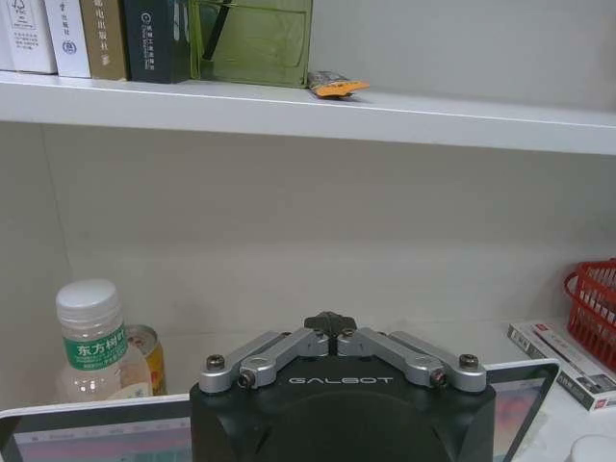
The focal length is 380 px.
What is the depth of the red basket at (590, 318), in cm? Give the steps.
True size ≈ 13.8 cm
Opposite edges: (590, 262), (590, 351)
Size in the image = 351 − 262 = 89 px
Depth = focal length × true size ÷ size in the image = 380 × 13.8 ÷ 89 = 58.9 cm
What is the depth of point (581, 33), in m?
0.456
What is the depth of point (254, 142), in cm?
44.3
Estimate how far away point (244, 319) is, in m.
0.546
